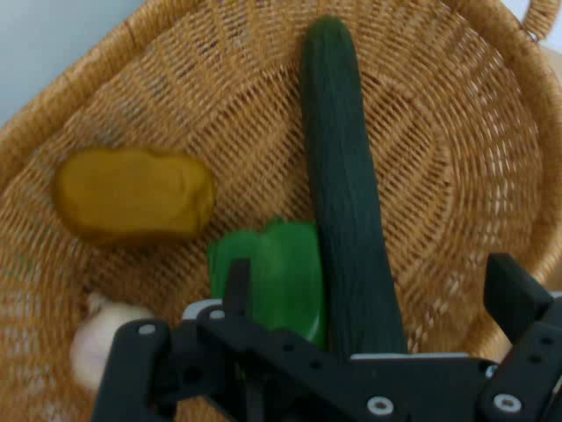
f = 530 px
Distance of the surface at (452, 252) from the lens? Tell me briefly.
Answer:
Seen from the camera, the surface at (452, 252) lies at a depth of 0.335 meters.
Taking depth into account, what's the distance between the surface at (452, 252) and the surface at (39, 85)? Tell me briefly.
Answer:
From the surface at (452, 252) to the surface at (39, 85) it is 0.293 meters.
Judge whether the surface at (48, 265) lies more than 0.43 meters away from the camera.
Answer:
No.
